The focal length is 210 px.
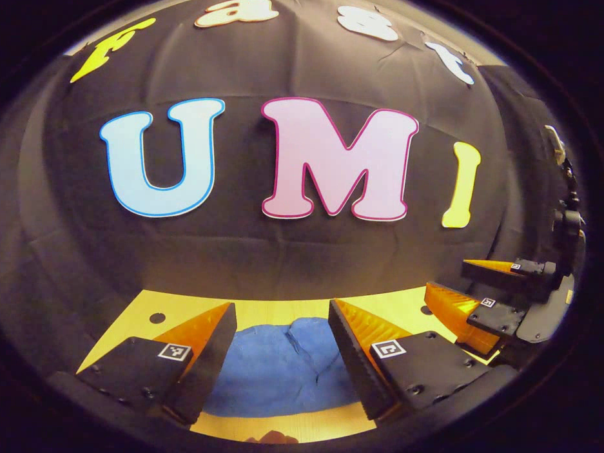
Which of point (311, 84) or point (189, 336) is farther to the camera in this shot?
point (311, 84)

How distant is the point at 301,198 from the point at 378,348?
305 mm

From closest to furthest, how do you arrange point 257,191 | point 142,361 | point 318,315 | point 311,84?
point 142,361
point 311,84
point 257,191
point 318,315

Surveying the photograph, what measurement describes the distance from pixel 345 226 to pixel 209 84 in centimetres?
37.8

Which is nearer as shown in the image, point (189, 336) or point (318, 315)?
point (189, 336)

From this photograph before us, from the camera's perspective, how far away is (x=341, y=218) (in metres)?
0.386

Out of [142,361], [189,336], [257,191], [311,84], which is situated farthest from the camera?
[257,191]

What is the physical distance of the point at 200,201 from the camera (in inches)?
12.64

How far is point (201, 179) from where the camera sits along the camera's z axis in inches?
11.86

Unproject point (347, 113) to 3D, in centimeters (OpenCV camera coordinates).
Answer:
(7.8, -20.3, 27.8)

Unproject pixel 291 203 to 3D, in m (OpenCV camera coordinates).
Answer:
(-0.017, -0.044, 0.352)

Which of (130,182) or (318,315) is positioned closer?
(130,182)

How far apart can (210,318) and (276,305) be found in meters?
0.428

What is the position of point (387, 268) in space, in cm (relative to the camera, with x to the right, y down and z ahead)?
(21.6, 11.7, 47.8)

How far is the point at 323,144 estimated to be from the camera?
0.300 metres

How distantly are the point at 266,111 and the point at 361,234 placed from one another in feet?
1.035

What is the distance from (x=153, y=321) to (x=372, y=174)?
2.081ft

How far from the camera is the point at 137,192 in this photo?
0.920 feet

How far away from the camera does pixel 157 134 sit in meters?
0.243

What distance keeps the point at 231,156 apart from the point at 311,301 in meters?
0.441

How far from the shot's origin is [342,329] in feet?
0.330

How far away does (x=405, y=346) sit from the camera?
65 mm

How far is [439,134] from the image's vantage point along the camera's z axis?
0.996 feet
